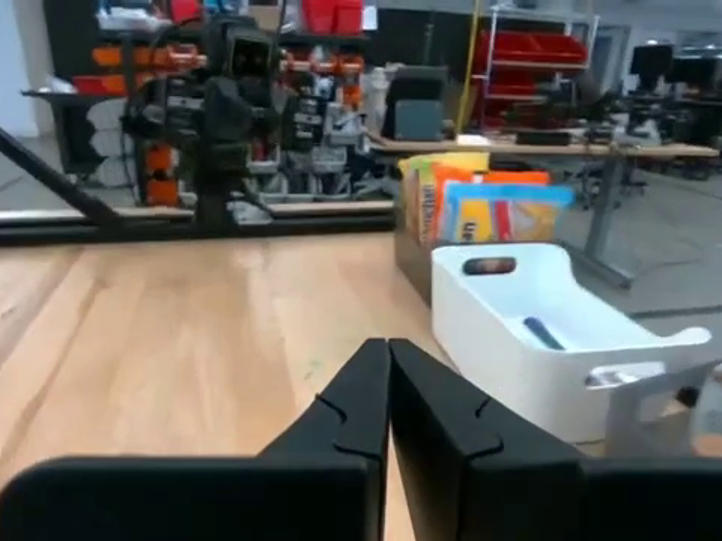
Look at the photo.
[request] Could you estimate how far point (513, 113) is from the camera, in metres? Roughly is fine.
[reply] 2.8m.
[request] Distance of point (719, 54) from the lens, in metres? Roughly is fine.
[reply] 4.9m.
[request] How do point (50, 379) and point (403, 420) compare, which is closer to the camera?
[reply] Point (403, 420).
[request] Looking at this photo, what's the depth of point (72, 26), in metres? Roughly is fine.
[reply] 3.8m.
[request] how far away is point (652, 226) from the camera in this shot
Measure in metres. Roughly is fine.
[reply] 4.0m.
[request] Estimate the camera's range to point (11, 414). Measure in metres. Roughly is fine.
[reply] 0.3m.
